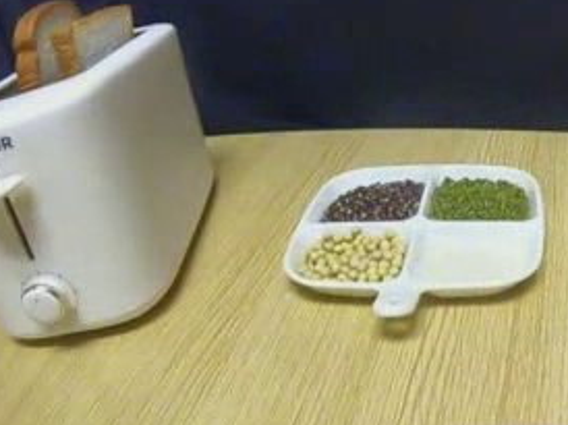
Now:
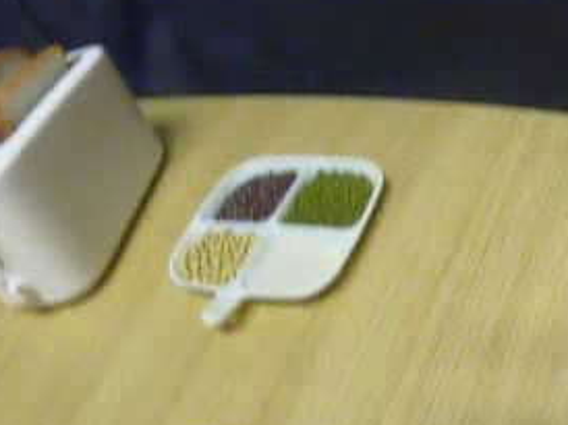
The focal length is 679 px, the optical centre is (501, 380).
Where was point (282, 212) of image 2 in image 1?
[426, 212]
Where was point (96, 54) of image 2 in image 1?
[165, 30]
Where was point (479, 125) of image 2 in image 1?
out of view
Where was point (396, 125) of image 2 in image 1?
[501, 146]
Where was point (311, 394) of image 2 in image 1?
[563, 389]
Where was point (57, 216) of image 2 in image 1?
[130, 189]
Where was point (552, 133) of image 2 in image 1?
out of view
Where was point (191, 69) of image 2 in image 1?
hidden
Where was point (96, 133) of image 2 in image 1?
[169, 112]
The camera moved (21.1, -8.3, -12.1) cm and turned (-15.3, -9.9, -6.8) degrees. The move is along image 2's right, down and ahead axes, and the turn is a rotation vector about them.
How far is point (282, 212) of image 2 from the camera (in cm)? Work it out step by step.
Same point in image 1: (426, 212)
Lens distortion: too large to triangulate
Estimated depth ≈ 49.6 cm
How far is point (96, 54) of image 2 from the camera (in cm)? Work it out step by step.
Same point in image 1: (165, 30)
Lens distortion: too large to triangulate
Estimated depth ≈ 43.4 cm
